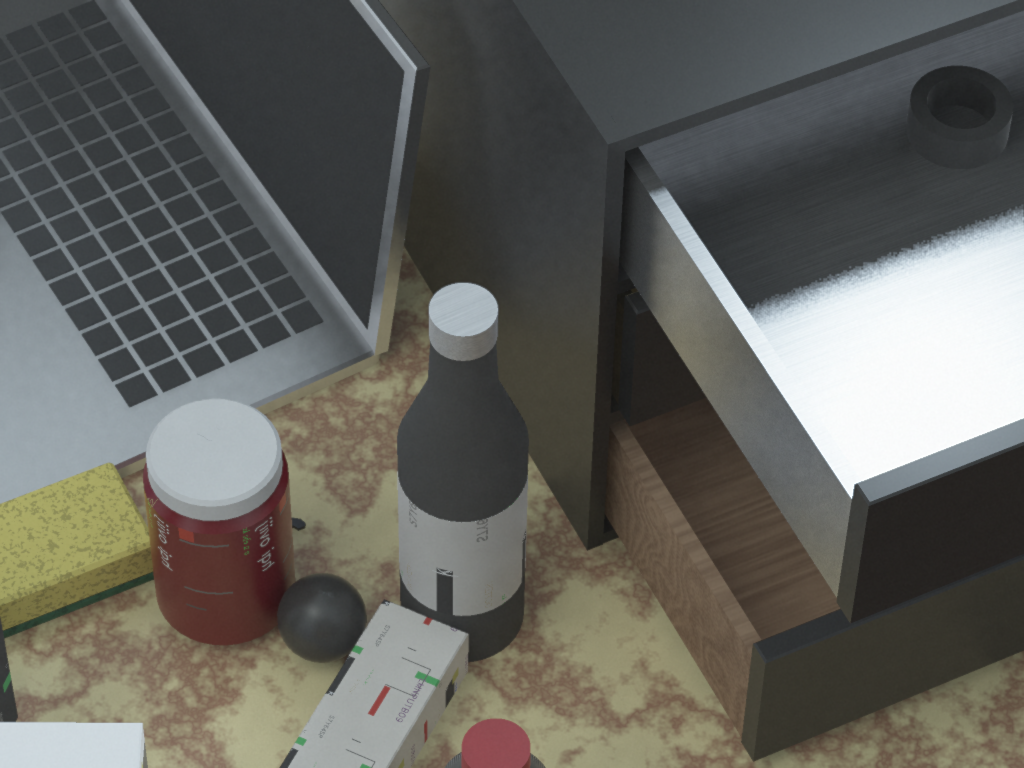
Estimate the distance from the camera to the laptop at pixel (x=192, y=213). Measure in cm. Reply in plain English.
Looks like 186 cm.
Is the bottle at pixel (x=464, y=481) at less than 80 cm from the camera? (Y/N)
N
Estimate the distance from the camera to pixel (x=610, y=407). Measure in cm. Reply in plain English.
Roughly 166 cm from the viewpoint.
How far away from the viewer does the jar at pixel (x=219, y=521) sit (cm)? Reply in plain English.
About 163 cm from the camera.
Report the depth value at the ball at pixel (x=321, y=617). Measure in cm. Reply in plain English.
167 cm from the camera.
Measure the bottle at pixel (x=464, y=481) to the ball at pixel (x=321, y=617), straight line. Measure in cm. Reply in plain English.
My estimate is 12 cm.
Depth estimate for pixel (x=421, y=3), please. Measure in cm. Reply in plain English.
Around 169 cm.
